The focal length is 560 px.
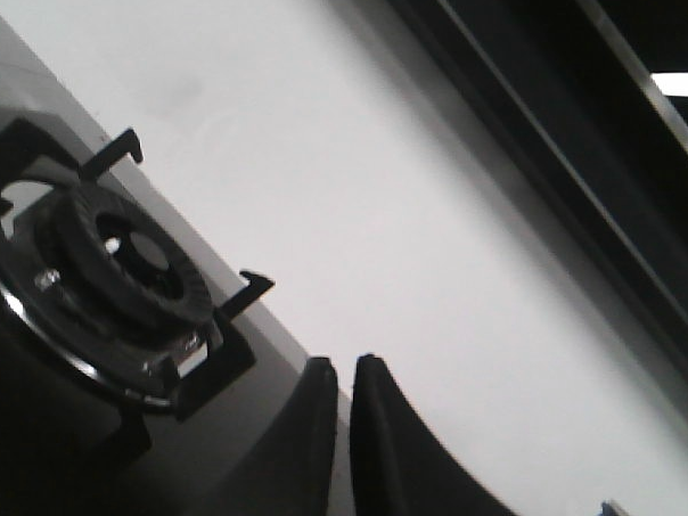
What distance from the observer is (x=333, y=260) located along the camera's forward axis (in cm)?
62.2

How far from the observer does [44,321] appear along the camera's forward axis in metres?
0.256

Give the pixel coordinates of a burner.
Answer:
(125, 273)

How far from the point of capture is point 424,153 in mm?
606

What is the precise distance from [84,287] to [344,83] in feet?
1.266

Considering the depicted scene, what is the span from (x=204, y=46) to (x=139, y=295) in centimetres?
37.5

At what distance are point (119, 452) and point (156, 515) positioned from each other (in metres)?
0.031

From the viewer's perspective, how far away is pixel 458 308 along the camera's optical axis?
0.634m

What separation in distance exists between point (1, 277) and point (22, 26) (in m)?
0.436

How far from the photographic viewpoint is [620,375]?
650 mm

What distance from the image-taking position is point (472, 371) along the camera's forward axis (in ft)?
2.117

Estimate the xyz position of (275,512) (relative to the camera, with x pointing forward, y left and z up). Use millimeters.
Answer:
(65, 8, -28)

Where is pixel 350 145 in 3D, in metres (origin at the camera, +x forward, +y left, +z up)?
(0.601, -0.007, 0.122)

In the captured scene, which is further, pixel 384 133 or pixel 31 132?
pixel 384 133

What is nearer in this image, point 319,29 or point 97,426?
point 97,426

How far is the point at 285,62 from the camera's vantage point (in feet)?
1.918

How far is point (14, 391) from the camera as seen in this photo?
22.3cm
